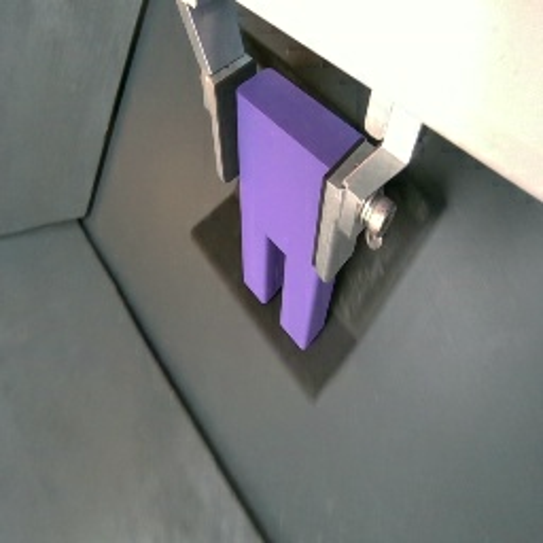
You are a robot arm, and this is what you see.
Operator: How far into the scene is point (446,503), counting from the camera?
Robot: Approx. 191 mm.
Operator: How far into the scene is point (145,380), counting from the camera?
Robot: Approx. 305 mm.
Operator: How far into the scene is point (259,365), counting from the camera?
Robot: Approx. 256 mm.
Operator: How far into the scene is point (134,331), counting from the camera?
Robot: Approx. 323 mm.
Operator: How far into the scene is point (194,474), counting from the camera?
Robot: Approx. 275 mm.
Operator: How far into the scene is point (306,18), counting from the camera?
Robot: Approx. 80 mm.
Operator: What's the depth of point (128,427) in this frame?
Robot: Approx. 290 mm.
